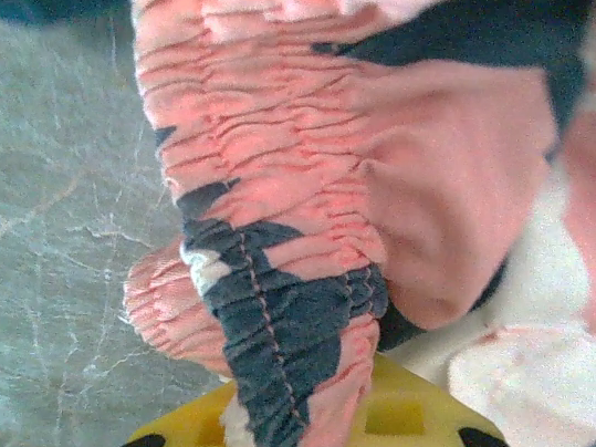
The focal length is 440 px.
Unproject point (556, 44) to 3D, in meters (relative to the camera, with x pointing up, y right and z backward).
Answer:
(0.042, 0.061, -0.099)

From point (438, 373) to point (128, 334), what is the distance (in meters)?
0.089

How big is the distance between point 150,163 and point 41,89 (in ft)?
0.118

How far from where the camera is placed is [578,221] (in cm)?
10.7

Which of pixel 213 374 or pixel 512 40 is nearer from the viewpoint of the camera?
pixel 512 40

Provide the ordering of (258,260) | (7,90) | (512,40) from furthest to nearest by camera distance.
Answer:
(7,90)
(512,40)
(258,260)

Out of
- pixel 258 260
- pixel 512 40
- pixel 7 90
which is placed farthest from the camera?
pixel 7 90

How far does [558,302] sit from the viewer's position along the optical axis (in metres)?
0.108

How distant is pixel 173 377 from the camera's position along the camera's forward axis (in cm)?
13.2

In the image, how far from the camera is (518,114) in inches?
3.90

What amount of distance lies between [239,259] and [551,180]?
8.5cm

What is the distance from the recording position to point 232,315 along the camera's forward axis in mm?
63

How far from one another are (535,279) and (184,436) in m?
0.089

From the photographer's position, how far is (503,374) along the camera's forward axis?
11.3cm

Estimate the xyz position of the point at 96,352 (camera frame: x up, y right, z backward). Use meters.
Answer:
(-0.039, -0.061, -0.132)

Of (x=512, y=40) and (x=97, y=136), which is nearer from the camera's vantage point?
(x=512, y=40)

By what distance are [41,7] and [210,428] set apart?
0.286 feet

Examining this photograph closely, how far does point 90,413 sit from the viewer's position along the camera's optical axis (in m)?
0.136

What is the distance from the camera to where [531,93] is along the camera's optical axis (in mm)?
100

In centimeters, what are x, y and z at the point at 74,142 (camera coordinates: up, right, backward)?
(2.3, -6.2, -12.1)

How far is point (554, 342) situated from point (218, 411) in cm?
8.8

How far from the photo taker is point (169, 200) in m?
0.121

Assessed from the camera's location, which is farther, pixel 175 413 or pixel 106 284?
pixel 106 284
